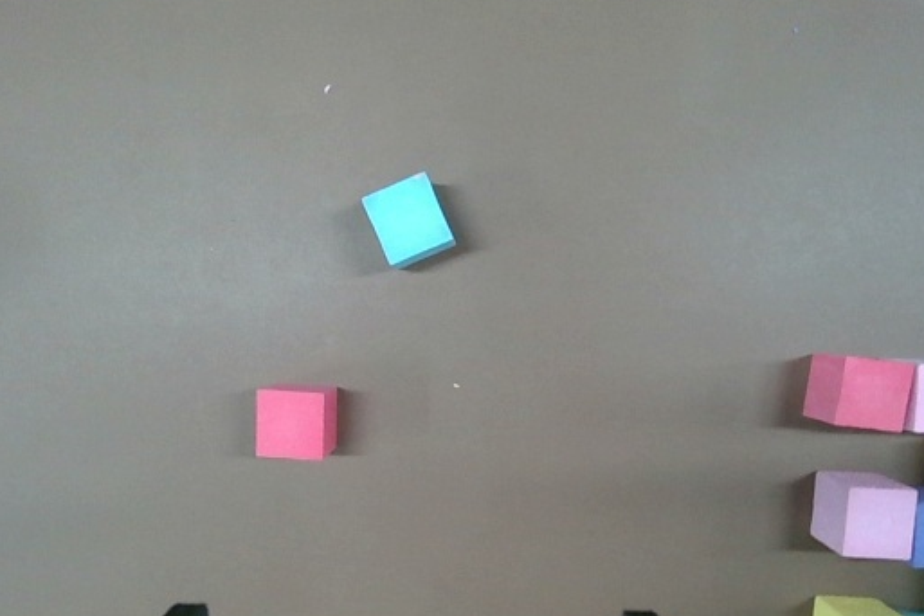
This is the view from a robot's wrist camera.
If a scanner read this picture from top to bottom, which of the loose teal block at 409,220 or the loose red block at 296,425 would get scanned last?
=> the loose red block
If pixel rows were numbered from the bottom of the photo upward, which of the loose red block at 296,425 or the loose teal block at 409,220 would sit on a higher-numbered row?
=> the loose teal block
